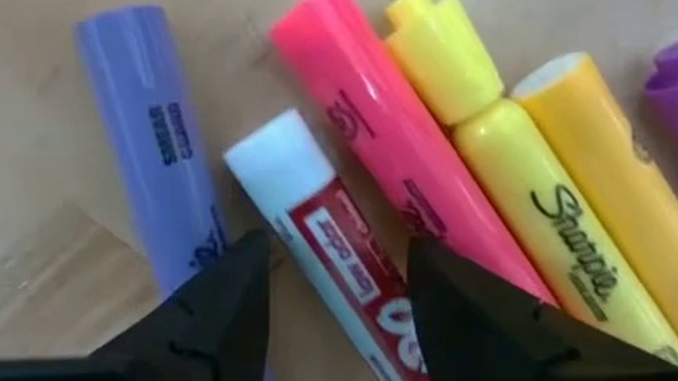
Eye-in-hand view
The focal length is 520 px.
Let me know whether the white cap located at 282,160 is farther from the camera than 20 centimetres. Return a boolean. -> False
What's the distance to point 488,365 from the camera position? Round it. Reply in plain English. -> 8 centimetres.
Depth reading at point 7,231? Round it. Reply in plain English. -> 11 centimetres.
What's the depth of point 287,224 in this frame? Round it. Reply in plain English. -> Roughly 11 centimetres from the viewpoint.
